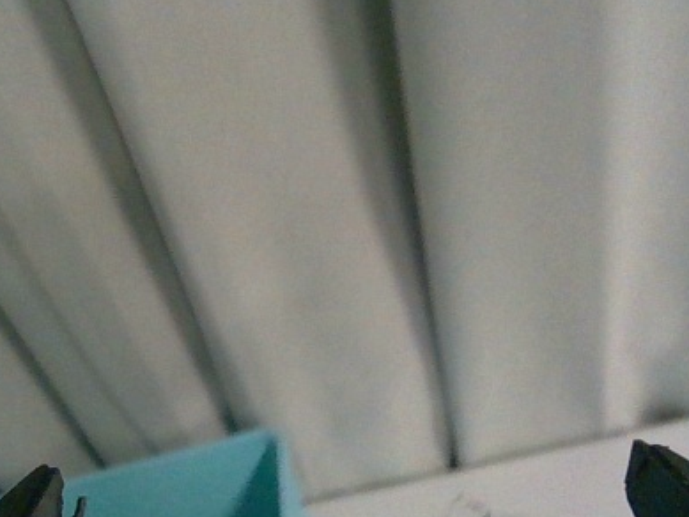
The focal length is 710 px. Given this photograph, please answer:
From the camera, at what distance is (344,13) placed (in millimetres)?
275

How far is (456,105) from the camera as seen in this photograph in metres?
0.28

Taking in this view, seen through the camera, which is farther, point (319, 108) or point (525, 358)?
point (525, 358)

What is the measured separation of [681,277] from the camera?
14.89 inches

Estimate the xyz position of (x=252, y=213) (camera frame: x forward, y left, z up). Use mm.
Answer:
(306, 40, 19)

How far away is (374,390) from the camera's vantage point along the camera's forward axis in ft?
1.28

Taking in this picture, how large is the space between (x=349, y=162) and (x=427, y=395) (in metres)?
0.16

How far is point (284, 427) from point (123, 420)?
8.8 centimetres

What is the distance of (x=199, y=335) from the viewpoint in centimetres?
35.5

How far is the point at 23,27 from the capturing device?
0.25m

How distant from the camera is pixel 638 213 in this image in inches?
13.27

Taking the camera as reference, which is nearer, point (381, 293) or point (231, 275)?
point (231, 275)

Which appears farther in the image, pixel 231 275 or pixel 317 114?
pixel 231 275

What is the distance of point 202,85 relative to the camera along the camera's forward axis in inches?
10.50

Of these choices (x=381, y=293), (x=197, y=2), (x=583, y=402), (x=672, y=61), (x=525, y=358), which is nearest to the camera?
(x=197, y=2)

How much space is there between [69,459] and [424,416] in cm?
20.8

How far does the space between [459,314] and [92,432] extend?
0.21m

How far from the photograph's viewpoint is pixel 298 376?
0.37m

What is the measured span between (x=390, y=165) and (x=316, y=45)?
6.6cm

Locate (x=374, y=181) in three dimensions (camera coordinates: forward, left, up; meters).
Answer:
(0.319, -0.012, 0.034)

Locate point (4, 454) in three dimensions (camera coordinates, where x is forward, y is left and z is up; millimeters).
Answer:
(365, 188, -108)

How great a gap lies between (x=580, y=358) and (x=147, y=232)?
0.766 ft

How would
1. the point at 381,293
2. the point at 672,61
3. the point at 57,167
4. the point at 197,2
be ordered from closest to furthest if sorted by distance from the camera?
the point at 197,2 < the point at 57,167 < the point at 672,61 < the point at 381,293
